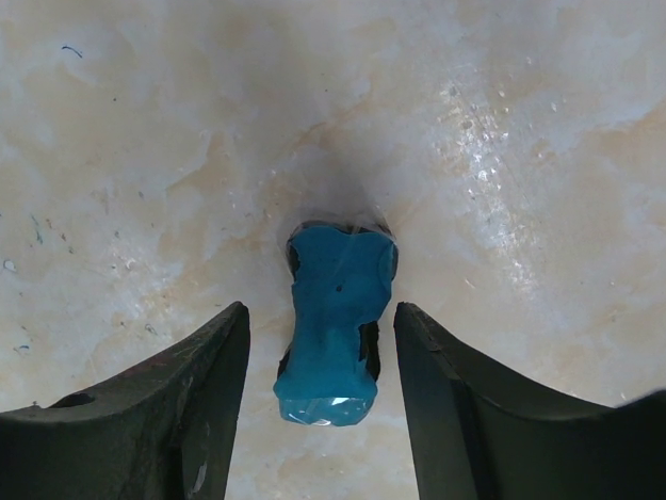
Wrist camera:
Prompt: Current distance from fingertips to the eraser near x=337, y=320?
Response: The fingertips are 0.7 cm from the eraser near x=337, y=320.

